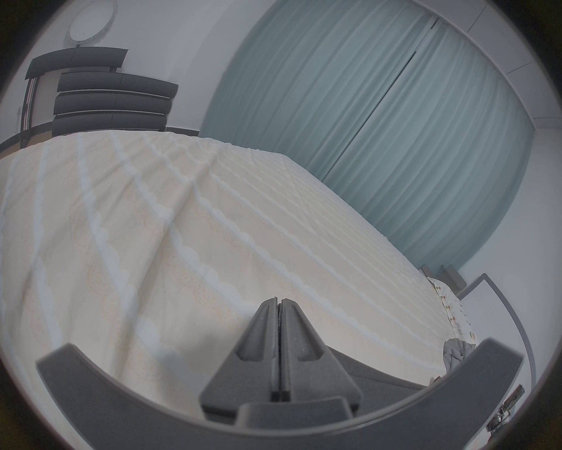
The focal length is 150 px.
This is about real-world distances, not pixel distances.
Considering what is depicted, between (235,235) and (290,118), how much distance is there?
55.13 inches

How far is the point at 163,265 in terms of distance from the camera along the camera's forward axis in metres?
0.117

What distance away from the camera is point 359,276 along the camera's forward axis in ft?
1.002

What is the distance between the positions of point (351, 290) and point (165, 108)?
1.961 m

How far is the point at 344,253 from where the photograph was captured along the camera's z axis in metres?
0.350

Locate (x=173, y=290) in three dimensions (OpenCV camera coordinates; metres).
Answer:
(-0.092, 0.056, 0.109)

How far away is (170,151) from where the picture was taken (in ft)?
0.885

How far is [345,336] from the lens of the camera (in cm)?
16.6

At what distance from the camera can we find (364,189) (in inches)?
44.93

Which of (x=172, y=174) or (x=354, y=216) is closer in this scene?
(x=172, y=174)

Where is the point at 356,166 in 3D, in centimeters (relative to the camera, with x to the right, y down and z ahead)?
(62.5, -47.8, 111.4)

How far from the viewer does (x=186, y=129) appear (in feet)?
4.809

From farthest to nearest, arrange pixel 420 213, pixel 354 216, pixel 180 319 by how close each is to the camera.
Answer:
pixel 420 213 → pixel 354 216 → pixel 180 319

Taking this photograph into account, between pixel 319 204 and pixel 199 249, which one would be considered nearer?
pixel 199 249

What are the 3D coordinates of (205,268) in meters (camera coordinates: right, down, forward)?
(-0.076, 0.045, 0.144)

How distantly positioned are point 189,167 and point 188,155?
0.064 metres

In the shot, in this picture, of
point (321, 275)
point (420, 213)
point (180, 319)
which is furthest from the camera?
point (420, 213)

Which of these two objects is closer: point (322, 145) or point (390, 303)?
point (390, 303)

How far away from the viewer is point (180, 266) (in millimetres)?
128

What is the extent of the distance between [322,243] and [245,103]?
1.690 meters

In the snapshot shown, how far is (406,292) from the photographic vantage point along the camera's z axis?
1.332ft

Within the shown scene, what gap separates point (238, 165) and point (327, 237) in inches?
12.53

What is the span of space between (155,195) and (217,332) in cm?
18.4
